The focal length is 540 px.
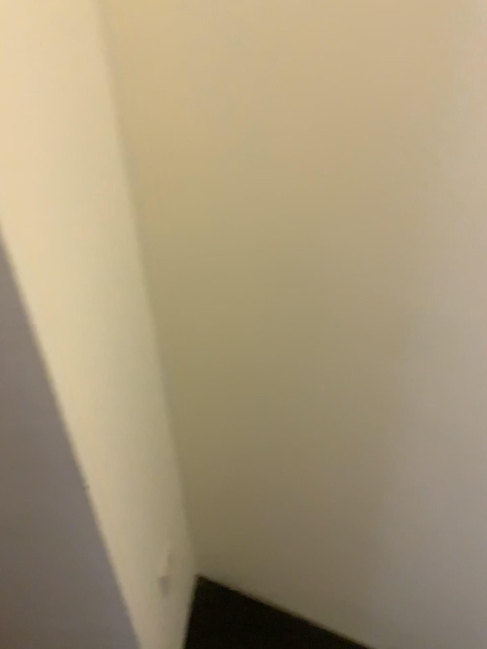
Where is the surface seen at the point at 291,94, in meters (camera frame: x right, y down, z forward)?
(0.06, -0.29, 0.69)

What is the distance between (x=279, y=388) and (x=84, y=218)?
464 millimetres

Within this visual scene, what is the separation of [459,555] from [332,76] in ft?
2.89

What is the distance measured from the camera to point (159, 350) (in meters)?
1.07

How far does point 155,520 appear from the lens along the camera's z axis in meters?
1.14

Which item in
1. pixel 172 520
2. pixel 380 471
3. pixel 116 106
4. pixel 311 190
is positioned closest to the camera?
pixel 311 190

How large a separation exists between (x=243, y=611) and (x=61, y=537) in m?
0.86

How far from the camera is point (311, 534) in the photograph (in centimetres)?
119

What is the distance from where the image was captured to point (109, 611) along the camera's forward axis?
913 mm

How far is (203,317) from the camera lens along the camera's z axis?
38.4 inches

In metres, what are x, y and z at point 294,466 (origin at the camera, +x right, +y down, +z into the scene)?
(0.11, 0.30, 1.09)

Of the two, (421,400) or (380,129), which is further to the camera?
(421,400)

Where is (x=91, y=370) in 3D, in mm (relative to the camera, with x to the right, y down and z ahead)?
(-198, 69, 705)

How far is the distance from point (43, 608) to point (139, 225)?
26.7 inches

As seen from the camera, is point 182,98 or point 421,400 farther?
point 421,400

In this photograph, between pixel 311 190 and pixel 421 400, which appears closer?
pixel 311 190

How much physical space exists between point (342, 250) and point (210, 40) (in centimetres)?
33

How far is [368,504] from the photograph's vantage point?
1.05 meters

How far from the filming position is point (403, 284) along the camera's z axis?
0.76 metres

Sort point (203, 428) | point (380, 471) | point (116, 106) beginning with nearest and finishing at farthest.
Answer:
point (116, 106) < point (380, 471) < point (203, 428)

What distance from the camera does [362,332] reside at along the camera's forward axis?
838 mm

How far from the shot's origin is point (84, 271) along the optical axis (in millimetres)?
699

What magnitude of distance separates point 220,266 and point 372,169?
305 mm
